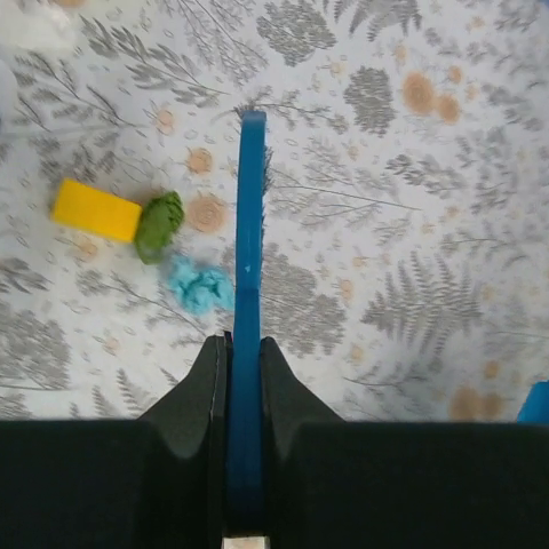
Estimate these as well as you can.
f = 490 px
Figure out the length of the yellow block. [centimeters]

4.9

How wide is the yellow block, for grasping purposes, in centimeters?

2.6

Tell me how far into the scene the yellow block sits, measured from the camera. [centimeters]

30.6

